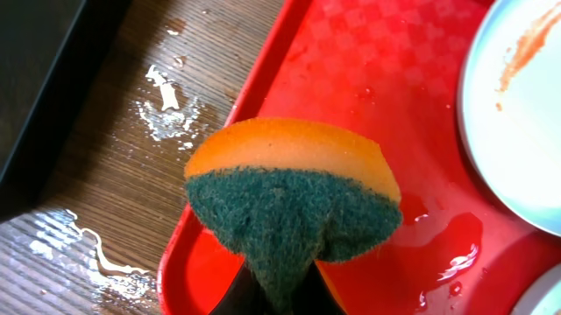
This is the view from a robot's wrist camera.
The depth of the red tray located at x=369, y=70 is 19.3 cm.
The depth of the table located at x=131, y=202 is 18.8 cm.
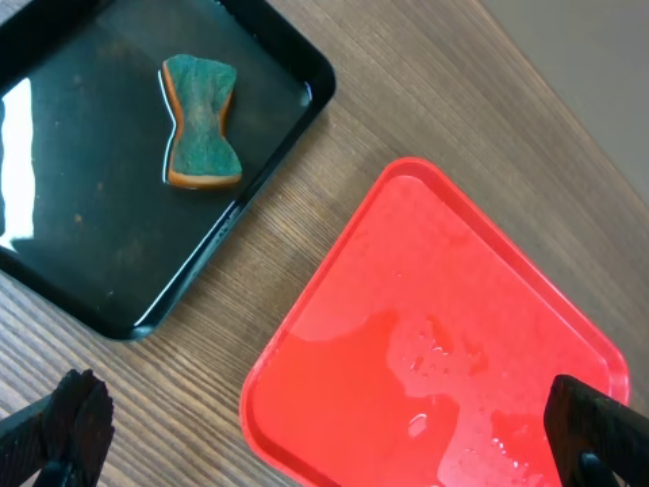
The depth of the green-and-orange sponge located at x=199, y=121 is 31.6 cm.
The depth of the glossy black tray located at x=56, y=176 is 29.9 cm.
